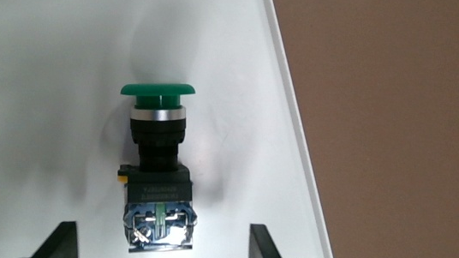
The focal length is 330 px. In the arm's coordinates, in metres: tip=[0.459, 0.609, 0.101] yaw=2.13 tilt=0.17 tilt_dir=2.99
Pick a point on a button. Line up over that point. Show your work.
Button: at (159, 165)
Going straight down, the gripper lands at: (163, 218)
Error right in the picture ≈ -0.002 m
Error up in the picture ≈ 0.029 m
Picture right, in the arm's axes = (cos(yaw), sin(yaw)) = (cos(2.13), sin(2.13)) = (-0.531, 0.848)
Picture up, in the arm's axes = (-sin(yaw), cos(yaw)) = (-0.848, -0.531)
Move = error right · picture right + error up · picture up = -0.002 · (-0.531, 0.848) + 0.029 · (-0.848, -0.531) = (-0.024, -0.017) m
Goal = tip + move = (0.459, 0.609) + (-0.024, -0.017) = (0.435, 0.592) m
Distance to move = √((-0.024)² + (-0.017)²) = 0.029 m
Lined up to begin with (within 0.02 m)? 0.029 ≥ 0.02, so no
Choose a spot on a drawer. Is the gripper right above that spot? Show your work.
Drawer: at (24, 37)
Going straight down, the gripper lands at: (163, 218)
Error right in the picture ≈ -0.083 m
Error up in the picture ≈ 0.109 m
Picture right, in the arm's axes = (cos(yaw), sin(yaw)) = (cos(2.13), sin(2.13)) = (-0.531, 0.848)
Picture up, in the arm's axes = (-sin(yaw), cos(yaw)) = (-0.848, -0.531)
Move = error right · picture right + error up · picture up = -0.083 · (-0.531, 0.848) + 0.109 · (-0.848, -0.531) = (-0.048, -0.128) m
Goal = tip + move = (0.459, 0.609) + (-0.048, -0.128) = (0.411, 0.481) m
Distance to move = √((-0.048)² + (-0.128)²) = 0.137 m
Lined up (within 0.02 m)? 0.137 ≥ 0.02, so no
